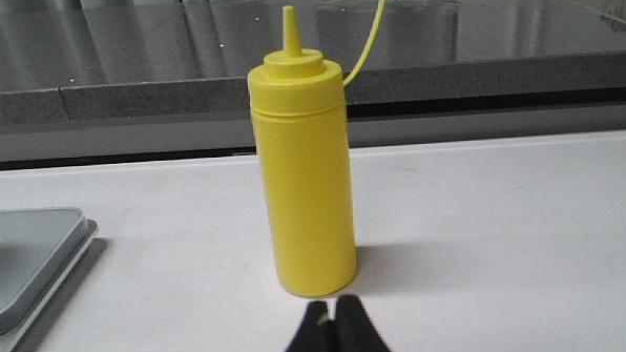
How far left/right must the TCP travel to sit in line with the bottle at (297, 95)? Answer in m. Positive means right. -0.026
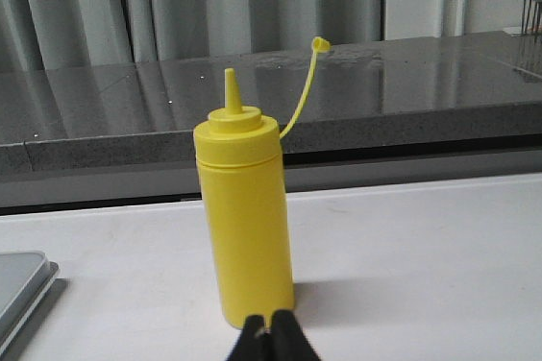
How far left/right must the TCP travel to sit in line with the bottle? Answer in m. Count right as positive. -0.025
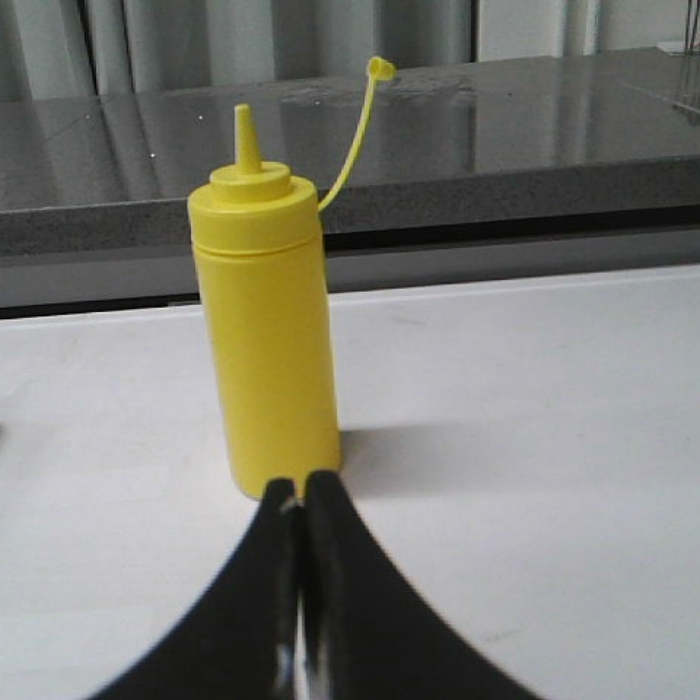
How far left/right must the TCP travel to sit in line with the bottle? Answer in m. Use signs: + is right. -0.025
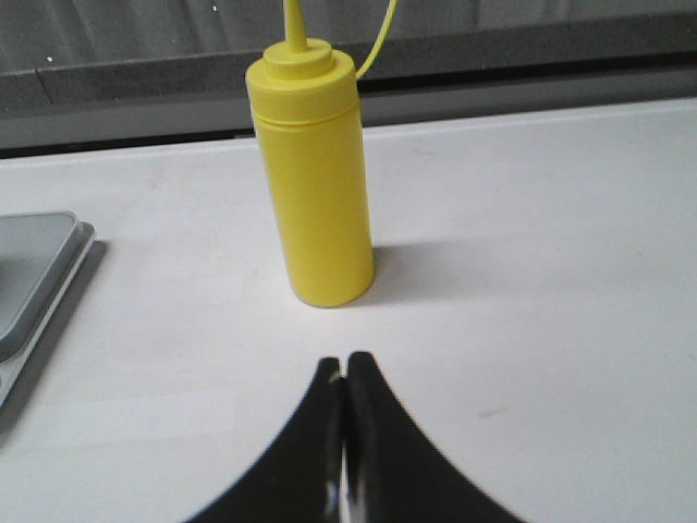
How far left/right must the TCP travel to sit in line with the bottle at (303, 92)? Answer in m. Positive means right. -0.027
